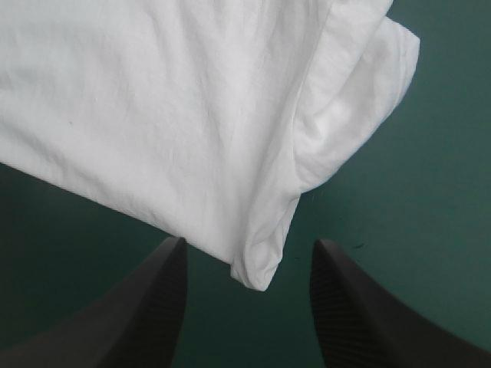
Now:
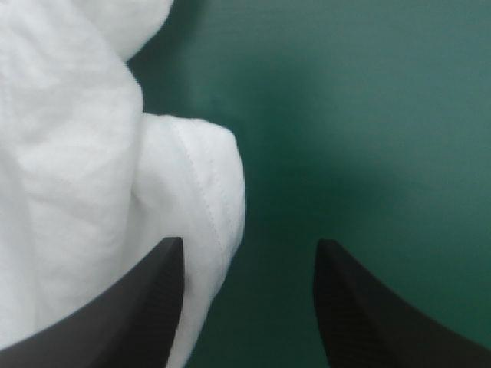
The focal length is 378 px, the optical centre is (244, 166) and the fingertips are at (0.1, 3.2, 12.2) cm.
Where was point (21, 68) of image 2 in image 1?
out of view
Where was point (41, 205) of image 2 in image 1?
[329, 35]
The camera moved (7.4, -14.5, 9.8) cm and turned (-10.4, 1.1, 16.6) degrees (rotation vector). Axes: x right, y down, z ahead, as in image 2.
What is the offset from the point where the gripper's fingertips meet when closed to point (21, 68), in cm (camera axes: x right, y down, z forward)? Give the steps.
Same point in image 1: out of view, so can't triangulate
Depth by eye ≈ 11.0 cm
Right of the camera = (x - centre x) × depth / focal length = (21 - 244) × 11.0 / 378 = -6.5 cm
Down from the camera = (y - centre y) × depth / focal length = (68 - 166) × 11.0 / 378 = -2.9 cm
From the fingertips = (right, down, depth) - fingertips = (-6.5, -2.9, 11.0) - (0.1, 3.2, 12.2) = (-6.6, -6.1, -1.2) cm
If I closed now, would that point be between the fingertips? no
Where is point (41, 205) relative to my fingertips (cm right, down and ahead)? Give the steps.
Same point in image 1: (329, 35)
Lens distortion: small
Corrected for the turn = (329, 35) rotated by (10.4, -1.1, -16.6) degrees = (274, -67)
Disparity in y = -67 - 205 = -272 px
Pixels from centre = -67 - 166 = -233 px
Depth = (focal length × move down - pixels from centre × move ahead) / disparity = (378 × (-14.5) - (-233) × 9.8) / (-272) = (-5481 - (-2283.4)) / (-272) = -3197.6 / (-272) = 11.8 cm
Right of the camera = (x - centre x) × depth / focal length = (41 - 244) × 11.8 / 378 = -6.3 cm
Down from the camera = (y - centre y) × depth / focal length = (205 - 166) × 11.8 / 378 = 1.2 cm
From the fingertips = (right, down, depth) - fingertips = (-6.3, 1.2, 11.8) - (0.1, 3.2, 12.2) = (-6.4, -2.0, -0.4) cm
If I closed now, would that point be between the fingertips? no
